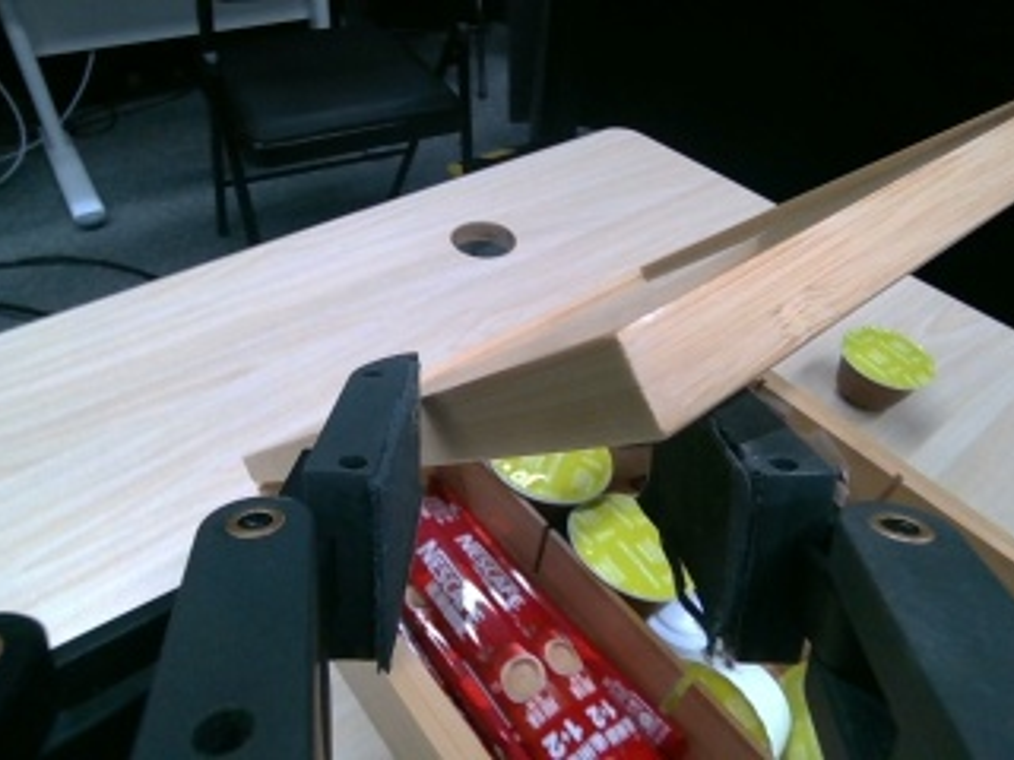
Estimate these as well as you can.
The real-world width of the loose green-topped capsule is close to 0.048 m.
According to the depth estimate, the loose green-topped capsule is 0.398 m from the camera.
